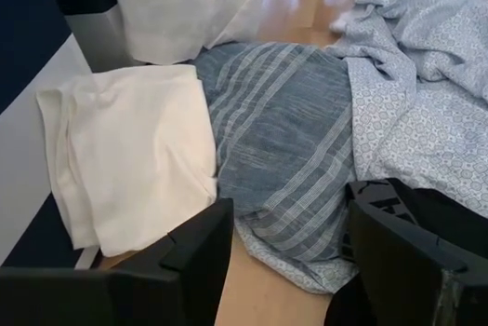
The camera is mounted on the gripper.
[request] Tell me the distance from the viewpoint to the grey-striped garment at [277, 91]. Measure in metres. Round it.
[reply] Approximately 0.26 m.
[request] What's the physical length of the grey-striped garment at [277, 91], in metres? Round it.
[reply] Approximately 0.22 m.
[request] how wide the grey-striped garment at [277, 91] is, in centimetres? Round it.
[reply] Approximately 11 cm.
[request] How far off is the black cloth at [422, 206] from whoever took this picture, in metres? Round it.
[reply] Approximately 0.19 m.
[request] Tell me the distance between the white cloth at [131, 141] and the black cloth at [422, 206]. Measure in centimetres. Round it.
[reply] Approximately 21 cm.
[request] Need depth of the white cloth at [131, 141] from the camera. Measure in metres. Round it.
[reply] Approximately 0.23 m.
